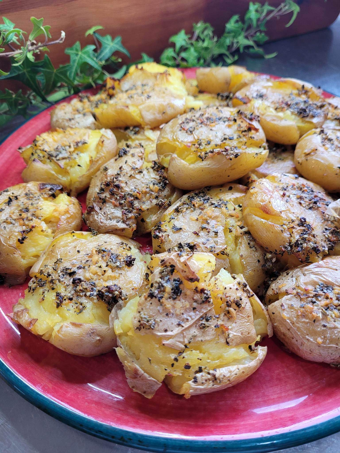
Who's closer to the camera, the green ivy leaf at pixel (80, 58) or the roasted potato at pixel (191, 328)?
the roasted potato
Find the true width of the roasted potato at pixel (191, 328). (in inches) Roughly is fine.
about 2 inches
